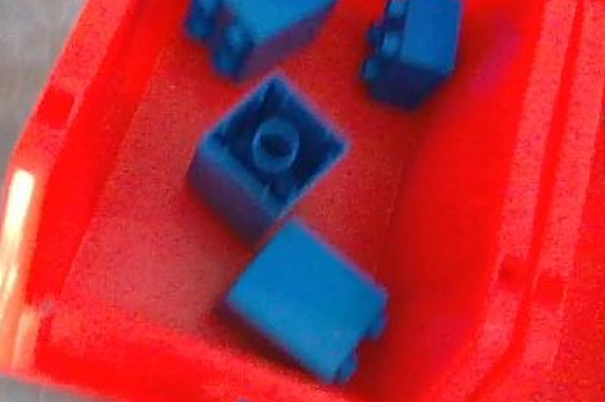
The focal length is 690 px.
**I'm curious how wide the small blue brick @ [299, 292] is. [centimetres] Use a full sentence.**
Measured across, the small blue brick @ [299, 292] comes to 3.8 cm.

